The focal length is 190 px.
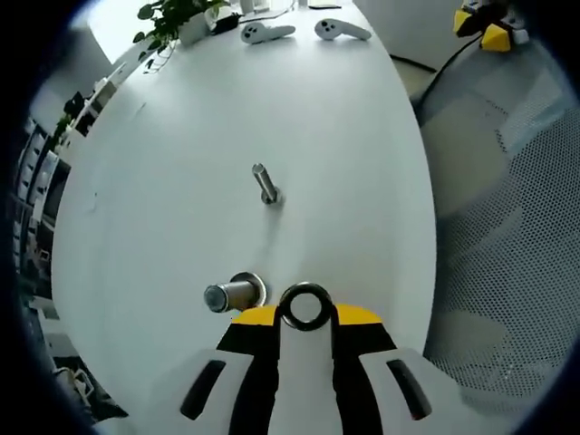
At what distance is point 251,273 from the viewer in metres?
0.161

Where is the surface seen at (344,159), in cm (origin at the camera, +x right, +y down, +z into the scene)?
(4.6, -6.6, 19.8)

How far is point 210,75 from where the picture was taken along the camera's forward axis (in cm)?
27.6

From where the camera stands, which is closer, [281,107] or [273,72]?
[281,107]

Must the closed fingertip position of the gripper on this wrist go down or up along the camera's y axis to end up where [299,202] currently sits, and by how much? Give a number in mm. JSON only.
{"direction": "up", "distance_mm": 68}

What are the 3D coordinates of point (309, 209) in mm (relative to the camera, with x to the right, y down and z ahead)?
(7, -10, 185)

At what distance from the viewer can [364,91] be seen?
0.753 ft

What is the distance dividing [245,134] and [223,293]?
0.626 feet

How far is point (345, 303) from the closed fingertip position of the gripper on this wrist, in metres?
0.060

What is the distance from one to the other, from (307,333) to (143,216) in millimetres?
253

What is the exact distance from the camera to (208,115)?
23.5cm

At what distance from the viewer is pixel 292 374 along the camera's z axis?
0.142 m

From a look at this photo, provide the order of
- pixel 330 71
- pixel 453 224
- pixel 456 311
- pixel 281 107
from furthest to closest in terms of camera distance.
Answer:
1. pixel 330 71
2. pixel 281 107
3. pixel 453 224
4. pixel 456 311

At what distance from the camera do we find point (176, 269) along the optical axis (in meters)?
0.176

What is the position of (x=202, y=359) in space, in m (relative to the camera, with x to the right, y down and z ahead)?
(-0.038, 0.052, 0.051)

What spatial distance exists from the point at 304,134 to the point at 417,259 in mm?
185

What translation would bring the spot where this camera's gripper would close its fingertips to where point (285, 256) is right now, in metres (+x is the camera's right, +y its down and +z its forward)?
(-0.013, -0.018, 0.050)

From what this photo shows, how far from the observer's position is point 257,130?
8.54 inches

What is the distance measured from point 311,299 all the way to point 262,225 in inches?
3.29

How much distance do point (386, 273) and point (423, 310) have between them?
2.41 inches

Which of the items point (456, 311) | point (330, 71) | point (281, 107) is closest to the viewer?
point (456, 311)

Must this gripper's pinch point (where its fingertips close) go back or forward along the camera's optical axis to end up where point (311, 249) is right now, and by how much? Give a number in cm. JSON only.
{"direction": "forward", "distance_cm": 5.1}

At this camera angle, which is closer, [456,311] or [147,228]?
[456,311]

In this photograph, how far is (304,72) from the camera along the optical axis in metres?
0.249

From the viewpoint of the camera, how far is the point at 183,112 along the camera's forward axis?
247mm

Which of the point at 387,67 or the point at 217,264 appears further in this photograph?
the point at 387,67

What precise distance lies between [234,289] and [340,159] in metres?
0.162
